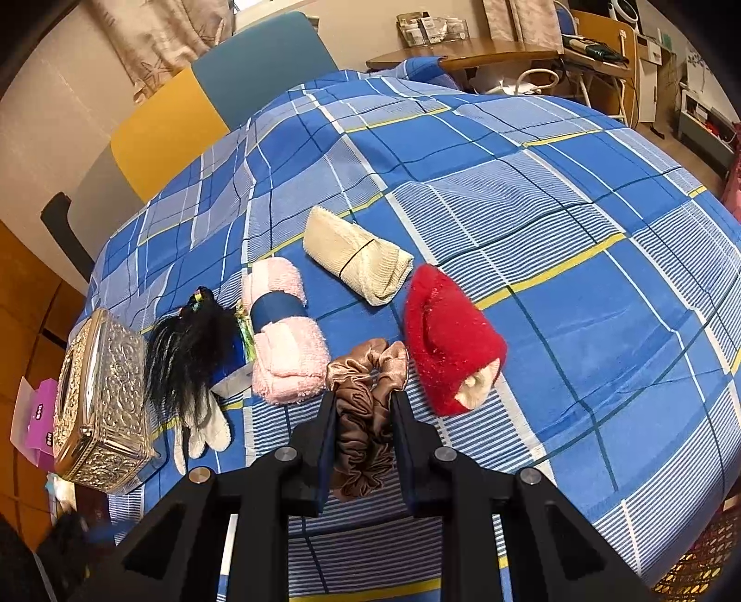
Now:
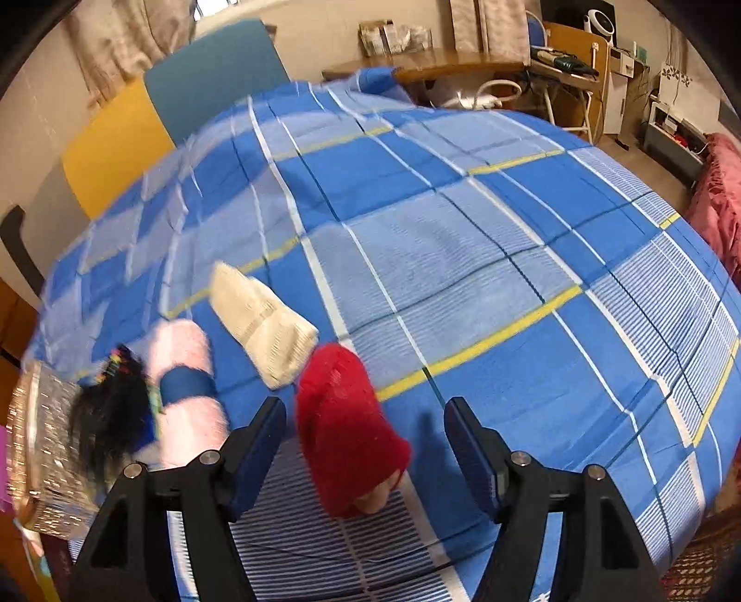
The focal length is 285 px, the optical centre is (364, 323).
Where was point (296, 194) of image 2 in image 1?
[371, 160]
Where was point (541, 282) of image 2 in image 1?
[592, 228]
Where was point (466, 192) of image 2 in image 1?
[523, 160]
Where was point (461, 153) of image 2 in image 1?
[514, 130]
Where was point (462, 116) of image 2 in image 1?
[510, 100]
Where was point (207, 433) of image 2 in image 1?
[309, 343]
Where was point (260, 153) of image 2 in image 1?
[330, 126]
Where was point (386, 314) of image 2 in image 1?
[470, 249]
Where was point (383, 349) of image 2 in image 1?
[471, 274]
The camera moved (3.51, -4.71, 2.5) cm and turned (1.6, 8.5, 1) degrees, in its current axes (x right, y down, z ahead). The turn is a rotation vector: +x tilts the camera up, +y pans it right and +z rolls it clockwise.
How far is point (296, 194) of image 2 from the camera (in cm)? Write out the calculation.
Same point in image 1: (371, 160)
Lens distortion: too large to triangulate
Depth by eye ~ 28.2 cm
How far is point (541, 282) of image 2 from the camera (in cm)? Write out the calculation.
Same point in image 1: (592, 228)
Lens distortion: too large to triangulate
Depth by eye ~ 17.2 cm
